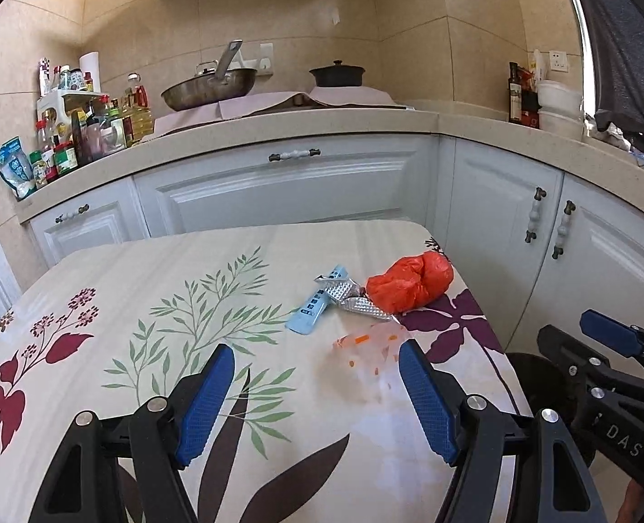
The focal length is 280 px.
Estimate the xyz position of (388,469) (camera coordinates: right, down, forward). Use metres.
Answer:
(0.039, 0.118, 0.123)

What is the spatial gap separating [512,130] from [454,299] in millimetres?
429

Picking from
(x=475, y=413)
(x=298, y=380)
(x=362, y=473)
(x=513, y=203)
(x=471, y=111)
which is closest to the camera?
(x=475, y=413)

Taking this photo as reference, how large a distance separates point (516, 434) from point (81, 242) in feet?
2.744

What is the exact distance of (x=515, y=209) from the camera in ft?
1.620

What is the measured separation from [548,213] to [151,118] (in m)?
1.142

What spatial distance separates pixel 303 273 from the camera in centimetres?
31.2

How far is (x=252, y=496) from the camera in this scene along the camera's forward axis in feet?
0.364

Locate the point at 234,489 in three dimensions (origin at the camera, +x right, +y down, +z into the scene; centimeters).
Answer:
(-5.0, 13.1, 11.4)

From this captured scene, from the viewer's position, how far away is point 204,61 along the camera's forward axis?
830 mm

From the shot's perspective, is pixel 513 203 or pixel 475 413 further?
pixel 513 203

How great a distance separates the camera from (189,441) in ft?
0.206

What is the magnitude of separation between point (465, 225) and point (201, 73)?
35.33 inches

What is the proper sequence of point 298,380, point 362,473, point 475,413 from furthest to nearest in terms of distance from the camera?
point 298,380, point 362,473, point 475,413

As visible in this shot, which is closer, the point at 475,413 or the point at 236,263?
the point at 475,413

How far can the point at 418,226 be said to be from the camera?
410 millimetres

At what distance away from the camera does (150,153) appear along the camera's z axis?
1.629ft

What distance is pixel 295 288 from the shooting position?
28.7cm

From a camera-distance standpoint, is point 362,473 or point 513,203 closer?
point 362,473

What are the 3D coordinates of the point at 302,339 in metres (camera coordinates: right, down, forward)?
(-0.016, 0.064, 0.223)

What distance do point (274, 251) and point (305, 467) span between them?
0.272m

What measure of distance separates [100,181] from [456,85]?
1.020 m

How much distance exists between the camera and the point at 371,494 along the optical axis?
11.1 cm
